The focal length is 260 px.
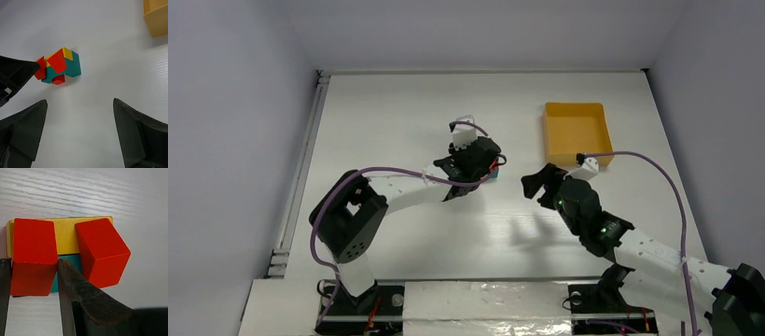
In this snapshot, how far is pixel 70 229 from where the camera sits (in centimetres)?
17.9

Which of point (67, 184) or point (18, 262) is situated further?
point (67, 184)

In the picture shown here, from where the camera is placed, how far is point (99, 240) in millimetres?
172

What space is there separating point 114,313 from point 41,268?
0.257ft

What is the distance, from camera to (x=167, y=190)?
267 mm

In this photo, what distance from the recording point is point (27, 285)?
0.513ft

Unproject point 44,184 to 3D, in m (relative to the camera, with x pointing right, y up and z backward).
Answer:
(-0.034, 0.058, -0.218)

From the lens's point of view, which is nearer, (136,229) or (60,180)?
(60,180)

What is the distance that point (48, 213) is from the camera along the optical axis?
0.723ft

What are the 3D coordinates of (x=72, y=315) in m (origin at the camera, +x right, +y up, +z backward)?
(-0.004, -0.020, -0.082)

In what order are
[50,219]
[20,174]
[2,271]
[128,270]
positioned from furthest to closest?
1. [128,270]
2. [20,174]
3. [50,219]
4. [2,271]

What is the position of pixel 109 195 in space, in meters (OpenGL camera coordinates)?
(0.023, 0.053, -0.242)

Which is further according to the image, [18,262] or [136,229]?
[136,229]

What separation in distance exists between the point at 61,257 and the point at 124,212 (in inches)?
3.85

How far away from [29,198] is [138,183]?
10.8 cm

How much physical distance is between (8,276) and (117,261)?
0.071m

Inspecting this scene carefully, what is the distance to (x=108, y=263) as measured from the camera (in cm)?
16.7

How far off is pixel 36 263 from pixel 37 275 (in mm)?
12

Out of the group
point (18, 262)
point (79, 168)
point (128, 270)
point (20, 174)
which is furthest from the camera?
point (128, 270)

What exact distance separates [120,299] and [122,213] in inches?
3.16

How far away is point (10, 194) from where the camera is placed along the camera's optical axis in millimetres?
207

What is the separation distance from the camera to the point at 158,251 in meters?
0.264

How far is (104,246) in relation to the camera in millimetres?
169
